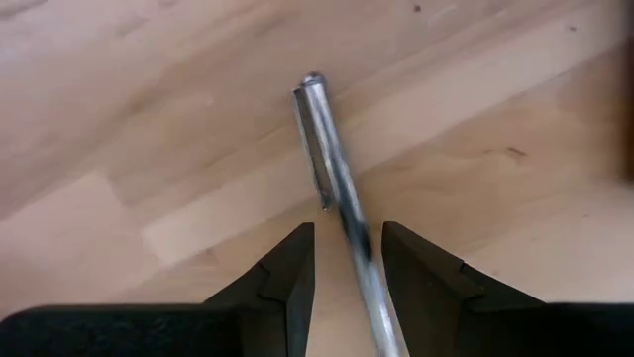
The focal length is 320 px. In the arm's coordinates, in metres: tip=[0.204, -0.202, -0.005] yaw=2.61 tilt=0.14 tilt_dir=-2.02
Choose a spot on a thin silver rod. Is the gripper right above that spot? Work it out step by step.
Thin silver rod: pixel (331, 170)
Going straight down, the gripper lands at: (349, 236)
Error right in the image ≈ -0.006 m
Error up in the image ≈ 0.023 m
Image right, in the arm's axes = (cos(yaw), sin(yaw)) = (cos(2.61), sin(2.61)) = (-0.862, 0.507)
Image up, in the arm's axes = (-sin(yaw), cos(yaw)) = (-0.507, -0.862)
Move = error right × image right + error up × image up = -0.006 × (-0.862, 0.507) + 0.023 × (-0.507, -0.862) = (-0.006, -0.023) m
Target = tip + move = (0.204, -0.202) + (-0.006, -0.023) = (0.198, -0.225) m
Length of the move = √((-0.006)² + (-0.023)²) = 0.024 m
Lined up (within 0.02 m)? 0.024 ≥ 0.02, so no
